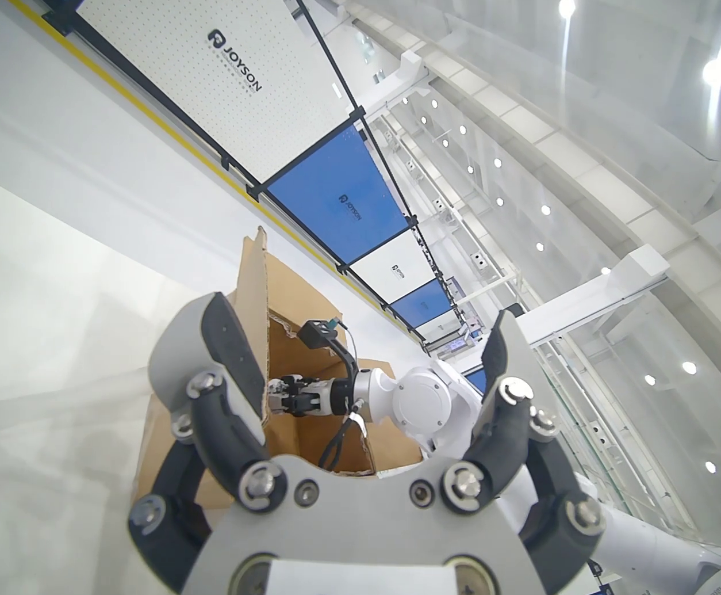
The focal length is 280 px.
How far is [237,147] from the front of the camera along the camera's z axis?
6.779 ft

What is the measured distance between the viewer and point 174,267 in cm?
130.8

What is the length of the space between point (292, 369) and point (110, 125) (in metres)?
1.73

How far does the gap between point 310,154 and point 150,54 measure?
1162 millimetres

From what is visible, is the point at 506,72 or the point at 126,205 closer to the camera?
the point at 126,205

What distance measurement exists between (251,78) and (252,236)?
1.03 meters

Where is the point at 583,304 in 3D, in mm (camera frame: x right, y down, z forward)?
(4010, 130, 4754)

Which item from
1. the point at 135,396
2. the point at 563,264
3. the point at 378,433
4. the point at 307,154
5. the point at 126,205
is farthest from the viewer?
the point at 563,264

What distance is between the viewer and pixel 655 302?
15.455 feet

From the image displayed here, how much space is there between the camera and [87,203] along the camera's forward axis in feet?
3.46

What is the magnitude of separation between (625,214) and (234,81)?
20.925ft

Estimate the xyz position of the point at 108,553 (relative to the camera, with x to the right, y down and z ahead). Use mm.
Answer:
(-262, 264, 250)

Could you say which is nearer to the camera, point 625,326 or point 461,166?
point 625,326

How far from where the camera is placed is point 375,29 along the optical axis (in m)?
6.53

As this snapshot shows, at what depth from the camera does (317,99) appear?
198.9 centimetres

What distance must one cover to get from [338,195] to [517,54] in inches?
206.10

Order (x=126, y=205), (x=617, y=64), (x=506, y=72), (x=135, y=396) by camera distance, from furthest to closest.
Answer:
1. (x=506, y=72)
2. (x=617, y=64)
3. (x=126, y=205)
4. (x=135, y=396)

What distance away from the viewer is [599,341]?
630.9cm

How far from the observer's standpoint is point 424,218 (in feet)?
24.30

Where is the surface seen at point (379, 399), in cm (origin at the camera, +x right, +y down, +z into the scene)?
(2.6, 13.9, 37.1)

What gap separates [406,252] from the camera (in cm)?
359.5

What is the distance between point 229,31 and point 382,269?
106.06 inches

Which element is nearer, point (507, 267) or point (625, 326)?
point (625, 326)
